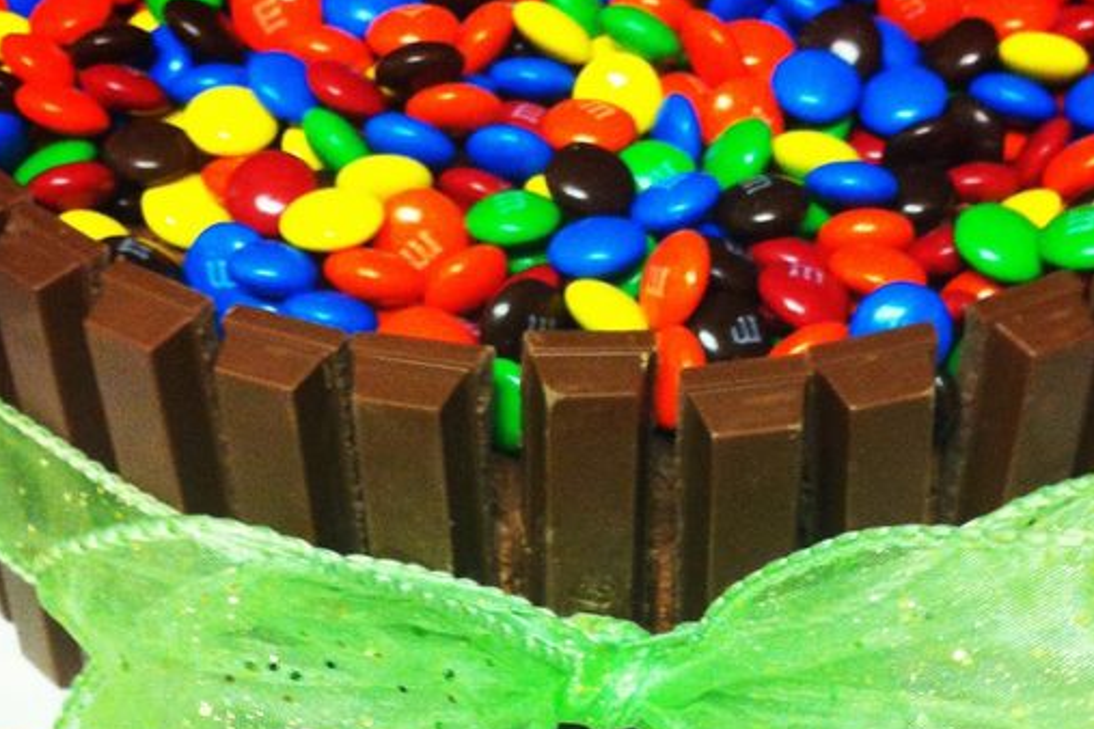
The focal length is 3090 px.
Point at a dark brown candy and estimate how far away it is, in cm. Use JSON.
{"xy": [149, 152], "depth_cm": 44.7}
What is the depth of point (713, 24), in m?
0.47
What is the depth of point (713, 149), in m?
0.45
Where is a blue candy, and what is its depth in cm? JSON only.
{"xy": [598, 246], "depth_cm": 42.8}
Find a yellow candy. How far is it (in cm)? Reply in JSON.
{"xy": [331, 218], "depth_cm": 43.1}
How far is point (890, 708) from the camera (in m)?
0.41
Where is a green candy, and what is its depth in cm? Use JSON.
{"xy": [512, 218], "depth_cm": 43.2}
